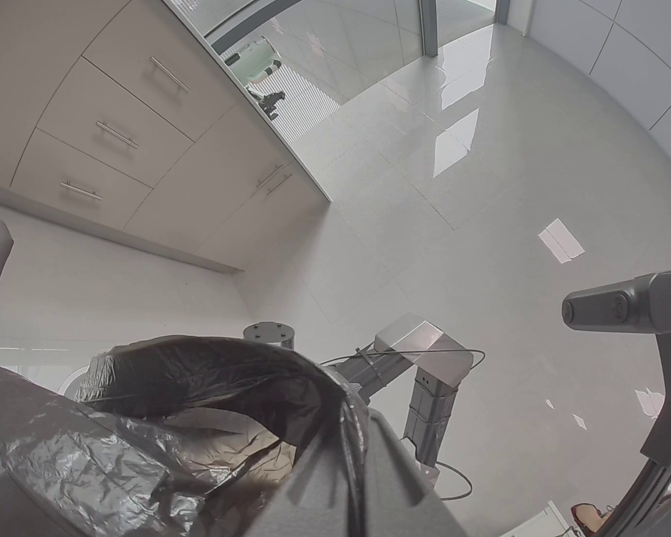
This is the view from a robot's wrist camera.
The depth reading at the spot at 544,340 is 93.1 cm.
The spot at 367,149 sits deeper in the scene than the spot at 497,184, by 29.1 cm.
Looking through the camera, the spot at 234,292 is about 149.1 cm away.
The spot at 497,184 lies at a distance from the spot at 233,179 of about 127.7 cm.
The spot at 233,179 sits 95.7 cm from the camera.
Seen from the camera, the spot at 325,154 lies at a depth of 152.3 cm.
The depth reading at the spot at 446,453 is 97.3 cm.
